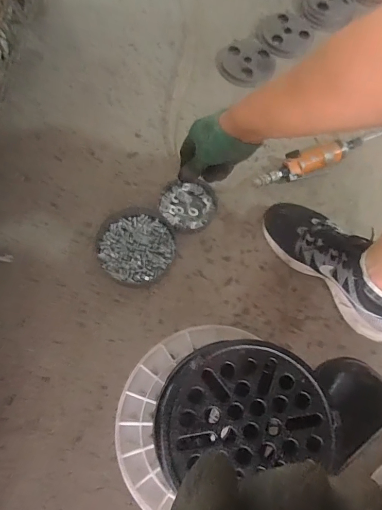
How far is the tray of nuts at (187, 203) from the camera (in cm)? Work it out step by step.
Opposite edges: (158, 206), (217, 206)
True size ≈ 10.9 cm
Size in the image = 217 - 158 = 59 px
Focal length ≈ 360 px
Depth = focal length * true size / size in the image = 360 * 10.9 / 59 = 66.5 cm
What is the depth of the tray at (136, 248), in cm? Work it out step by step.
Opposite edges: (96, 248), (175, 248)
True size ≈ 14.1 cm
Size in the image = 175 - 96 = 79 px
Depth = focal length * true size / size in the image = 360 * 14.1 / 79 = 64.3 cm
